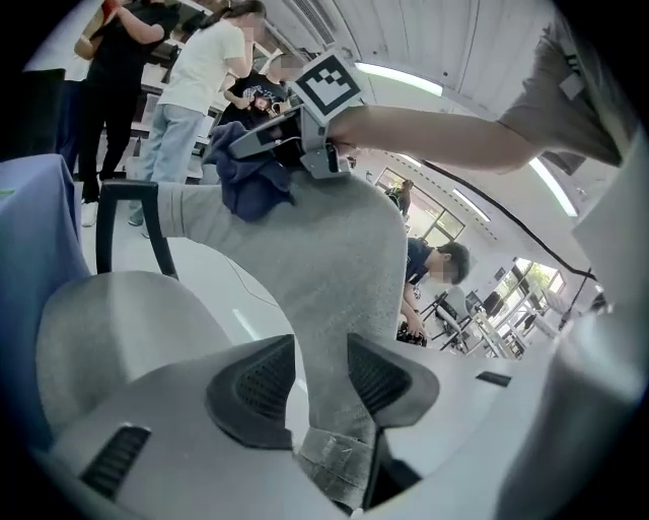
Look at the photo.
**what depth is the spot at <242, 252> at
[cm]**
Depth: 29.8 centimeters.

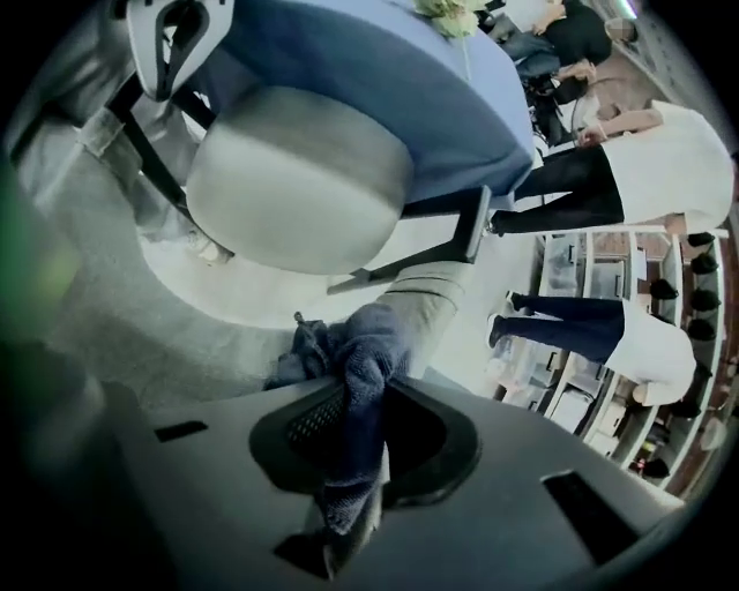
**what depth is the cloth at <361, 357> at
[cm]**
Depth: 9.6 centimeters.

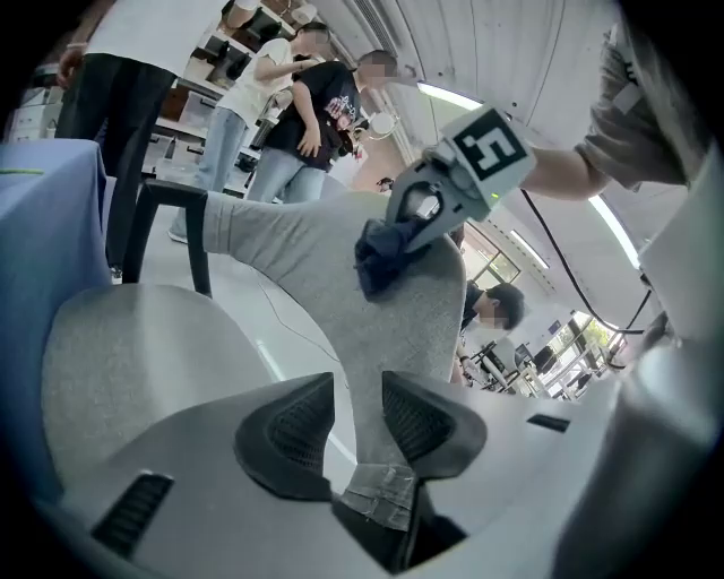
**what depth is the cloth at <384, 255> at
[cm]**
Depth: 21.5 centimeters.

